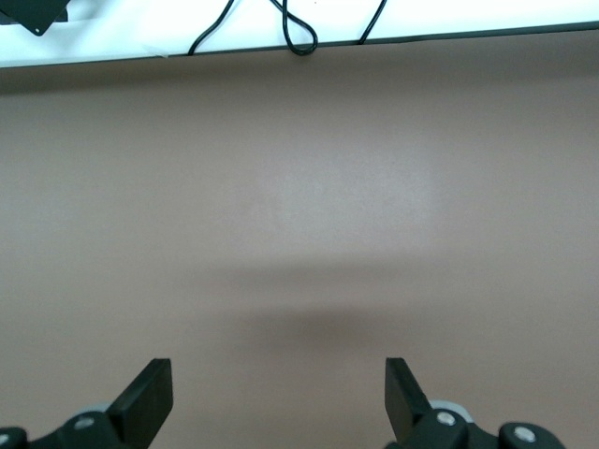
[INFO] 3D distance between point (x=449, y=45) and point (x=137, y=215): 44.8cm
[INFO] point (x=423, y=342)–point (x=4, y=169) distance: 59.7cm
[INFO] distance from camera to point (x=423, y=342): 44.8cm
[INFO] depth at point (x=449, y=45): 43.9cm
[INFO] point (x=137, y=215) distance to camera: 47.3cm
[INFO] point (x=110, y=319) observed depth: 48.1cm
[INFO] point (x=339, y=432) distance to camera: 45.3cm
